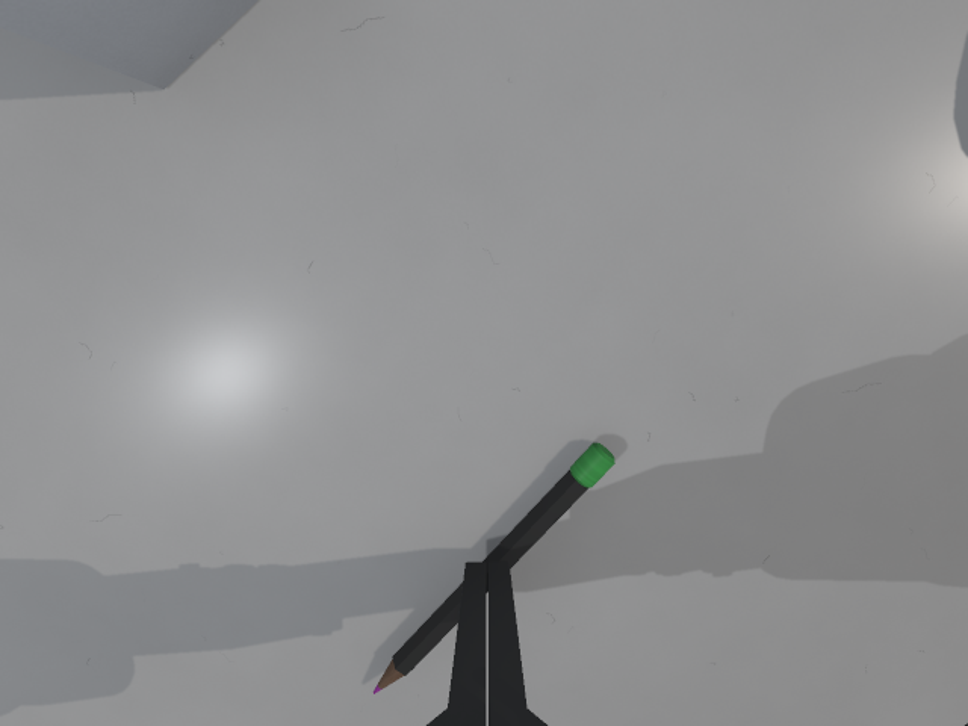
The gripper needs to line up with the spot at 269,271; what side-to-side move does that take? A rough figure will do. left: 6 cm
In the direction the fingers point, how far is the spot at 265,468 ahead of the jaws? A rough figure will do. 1 cm
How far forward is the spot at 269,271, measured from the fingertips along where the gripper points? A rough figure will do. 1 cm
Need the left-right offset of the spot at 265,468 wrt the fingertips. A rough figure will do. left: 7 cm
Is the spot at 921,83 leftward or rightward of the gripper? right
